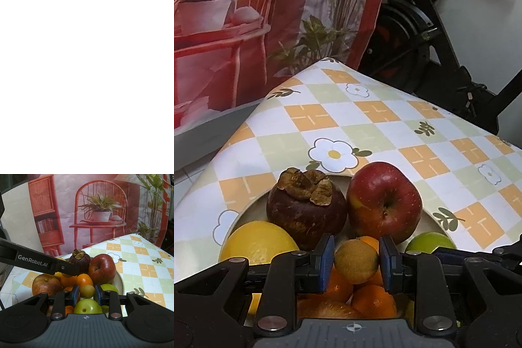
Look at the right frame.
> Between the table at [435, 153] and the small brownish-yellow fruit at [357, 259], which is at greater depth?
The table.
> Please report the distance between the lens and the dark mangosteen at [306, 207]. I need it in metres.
0.182 metres.
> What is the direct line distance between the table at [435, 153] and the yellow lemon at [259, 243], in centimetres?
28.3 centimetres.
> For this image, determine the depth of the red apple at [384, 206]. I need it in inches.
8.1 inches.
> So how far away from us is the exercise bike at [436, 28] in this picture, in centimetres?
96.7 centimetres.
